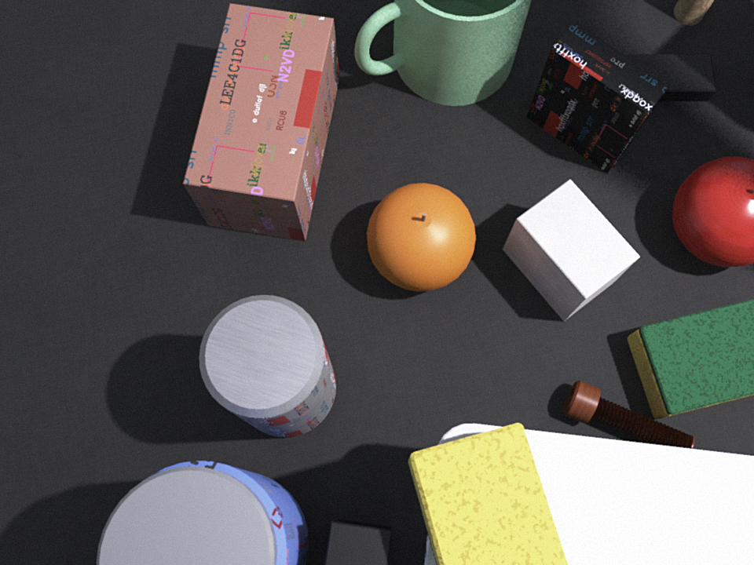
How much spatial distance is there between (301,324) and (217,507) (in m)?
0.10

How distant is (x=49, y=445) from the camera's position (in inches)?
20.45

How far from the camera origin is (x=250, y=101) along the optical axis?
19.81 inches

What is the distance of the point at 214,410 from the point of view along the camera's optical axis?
1.723ft

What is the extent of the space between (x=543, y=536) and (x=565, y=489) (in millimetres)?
49

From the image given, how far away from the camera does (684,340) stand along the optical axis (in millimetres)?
504

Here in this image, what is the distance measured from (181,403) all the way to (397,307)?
0.16m

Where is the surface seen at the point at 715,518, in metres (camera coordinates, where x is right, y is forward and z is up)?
(0.177, 0.411, -0.123)

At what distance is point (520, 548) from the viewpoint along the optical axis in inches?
14.59

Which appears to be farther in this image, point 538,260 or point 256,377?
point 538,260

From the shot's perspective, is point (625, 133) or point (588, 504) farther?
point (625, 133)

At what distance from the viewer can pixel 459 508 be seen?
376mm

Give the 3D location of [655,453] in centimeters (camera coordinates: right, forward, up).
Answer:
(14.9, 42.0, -9.2)

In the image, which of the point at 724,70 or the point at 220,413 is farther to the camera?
the point at 724,70

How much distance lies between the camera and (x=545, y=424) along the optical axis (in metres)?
0.52

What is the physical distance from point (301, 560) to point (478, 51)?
33.9 cm

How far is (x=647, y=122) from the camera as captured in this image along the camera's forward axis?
0.58 meters
